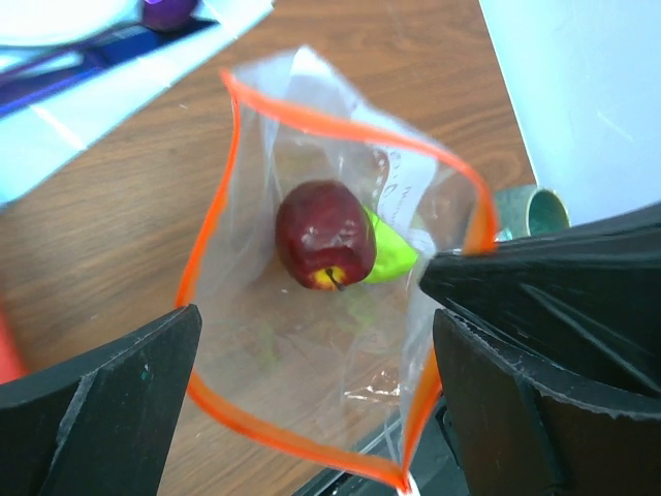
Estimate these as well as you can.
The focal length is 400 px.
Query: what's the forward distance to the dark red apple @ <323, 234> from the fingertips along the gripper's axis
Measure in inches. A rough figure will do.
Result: 5 in
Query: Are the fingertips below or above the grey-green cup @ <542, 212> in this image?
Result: below
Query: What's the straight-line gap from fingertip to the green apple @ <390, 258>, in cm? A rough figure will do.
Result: 23 cm
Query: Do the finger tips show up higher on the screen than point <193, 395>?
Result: yes
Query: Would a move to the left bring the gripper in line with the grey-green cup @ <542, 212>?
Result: no
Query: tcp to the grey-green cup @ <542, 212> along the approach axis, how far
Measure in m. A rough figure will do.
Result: 0.27 m
